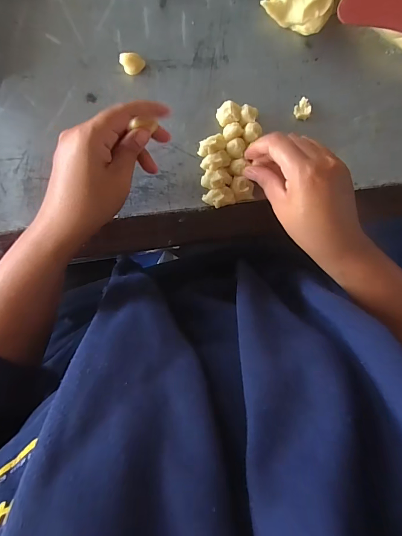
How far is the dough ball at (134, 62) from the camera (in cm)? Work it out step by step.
Opposite edges: (119, 63), (146, 63)
Actual size ≈ 2.8 cm
Size in the image = 146 - 119 = 27 px
Focal length ≈ 350 px
Depth = focal length × actual size / size in the image = 350 × 2.8 / 27 = 36.3 cm
